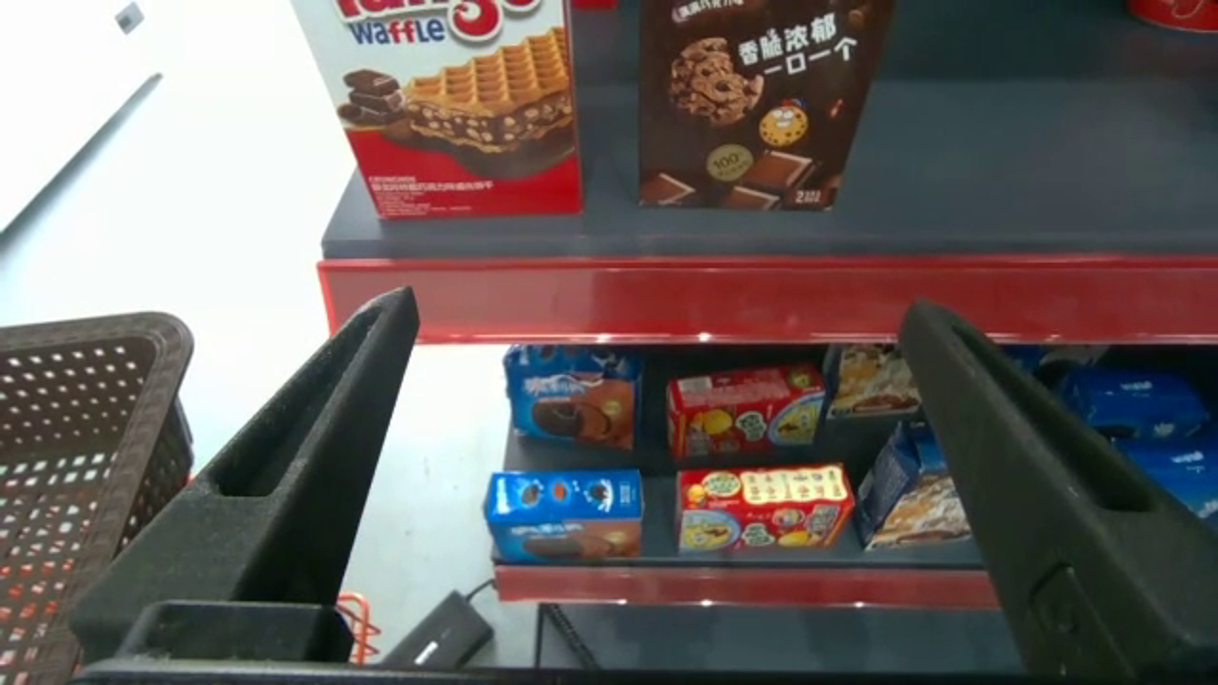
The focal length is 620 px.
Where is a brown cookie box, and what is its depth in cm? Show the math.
Position in the image: (764, 105)
Opposite edges: (639, 102), (864, 105)
Apparent span = sqrt((864 - 639)^2 + (105 - 102)^2) = 225 px
Physical span: about 9.1 cm
Distance = focal length * physical span / apparent span = 620 * 9.1 / 225 = 25.1 cm
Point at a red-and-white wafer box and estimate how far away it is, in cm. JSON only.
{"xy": [457, 105], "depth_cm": 25.9}
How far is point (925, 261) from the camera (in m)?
0.277
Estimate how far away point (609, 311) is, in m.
0.294
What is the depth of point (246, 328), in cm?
163.1
